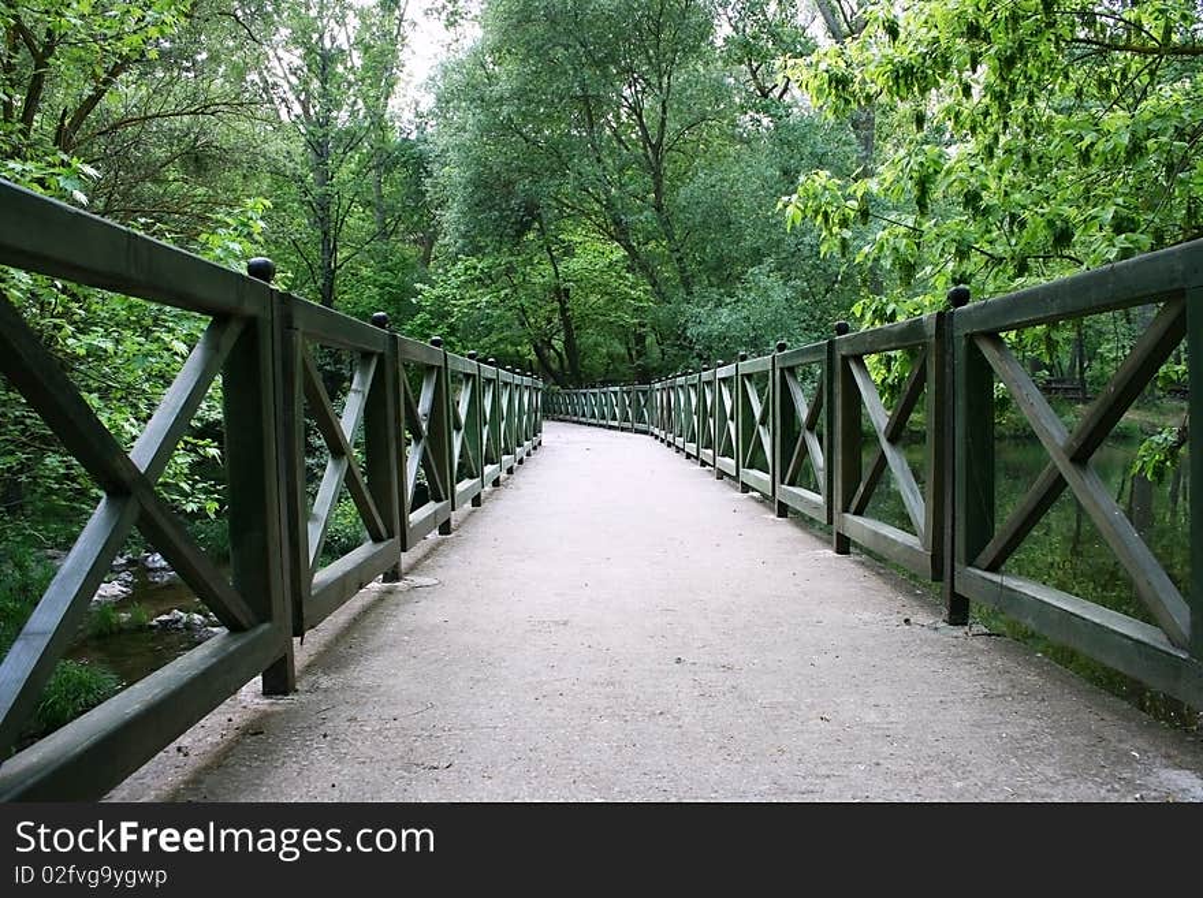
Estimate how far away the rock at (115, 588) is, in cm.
763.3
